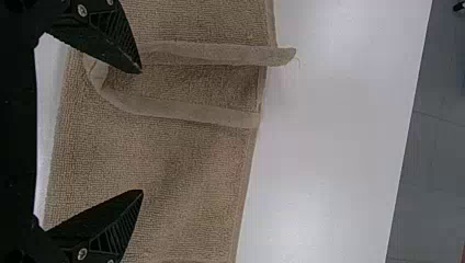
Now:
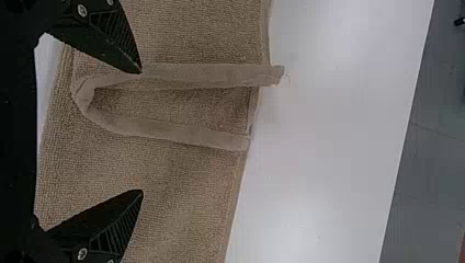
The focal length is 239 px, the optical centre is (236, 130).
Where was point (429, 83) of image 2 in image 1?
[430, 70]
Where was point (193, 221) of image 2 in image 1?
[207, 200]
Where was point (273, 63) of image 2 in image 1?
[280, 44]
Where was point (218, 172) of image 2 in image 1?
[230, 151]
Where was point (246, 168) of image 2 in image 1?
[256, 146]
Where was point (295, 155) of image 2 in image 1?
[304, 133]
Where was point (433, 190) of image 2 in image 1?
[437, 177]
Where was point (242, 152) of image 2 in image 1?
[253, 130]
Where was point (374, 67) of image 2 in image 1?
[379, 44]
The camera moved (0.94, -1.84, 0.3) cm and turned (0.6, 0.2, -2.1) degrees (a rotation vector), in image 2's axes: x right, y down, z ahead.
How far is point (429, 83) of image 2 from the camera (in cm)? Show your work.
In image 1: (430, 70)
Lens distortion: small
With the camera's turn undone = (430, 70) rotated by (-0.6, -0.2, 2.1) degrees = (430, 80)
Parallax in y = 80 − 83 = -3 px, too small to triangulate
Depth by eye ≈ 134.0 cm
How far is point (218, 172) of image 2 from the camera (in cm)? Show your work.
In image 1: (230, 151)
Lens distortion: small
With the camera's turn undone = (230, 151) rotated by (-0.6, -0.2, 2.1) degrees = (228, 153)
Parallax in y = 153 − 172 = -19 px
Pixels from centre = 153 − 130 = 23 px
Depth = (focal length × move down − pixels from centre × move ahead) / parallax = (239 × (-1.84) − 23 × 0.3) / (-19) = (-439.76 − 6.9) / (-19) = -446.66 / (-19) = 23.5 cm
